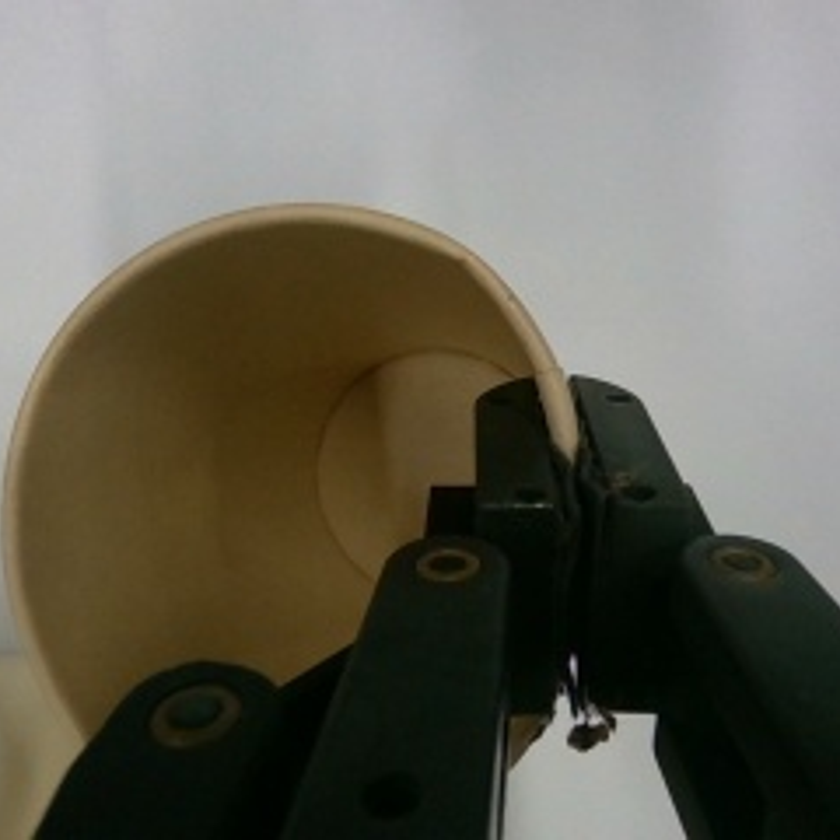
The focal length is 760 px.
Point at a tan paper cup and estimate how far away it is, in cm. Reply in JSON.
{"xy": [246, 425], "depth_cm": 15.4}
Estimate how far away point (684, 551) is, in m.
0.077
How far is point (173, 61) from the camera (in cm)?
19.9
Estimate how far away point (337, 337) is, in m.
0.147
